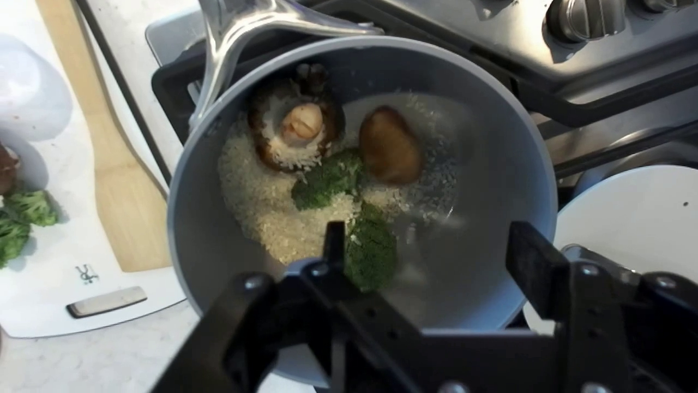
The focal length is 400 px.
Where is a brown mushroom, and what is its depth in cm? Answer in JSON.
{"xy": [389, 143], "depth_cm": 27.4}
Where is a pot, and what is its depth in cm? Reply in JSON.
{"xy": [451, 290], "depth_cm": 29.2}
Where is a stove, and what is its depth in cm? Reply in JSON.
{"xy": [592, 59], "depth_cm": 32.2}
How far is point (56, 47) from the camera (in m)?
0.29
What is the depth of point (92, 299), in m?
0.39
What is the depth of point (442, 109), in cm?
29.0
